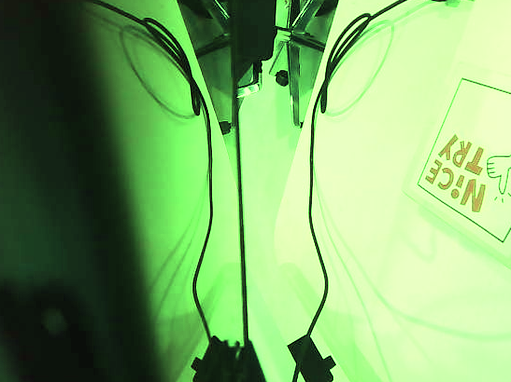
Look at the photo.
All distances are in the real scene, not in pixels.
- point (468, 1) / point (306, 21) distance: 176.3 centimetres.
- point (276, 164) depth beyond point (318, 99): 175.9 centimetres.
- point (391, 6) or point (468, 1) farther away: Point (391, 6).
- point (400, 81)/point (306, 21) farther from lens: Point (306, 21).
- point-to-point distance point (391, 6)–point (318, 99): 12.8 centimetres.
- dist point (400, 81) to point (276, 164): 187.9 centimetres.
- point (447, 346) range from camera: 28.3 centimetres.
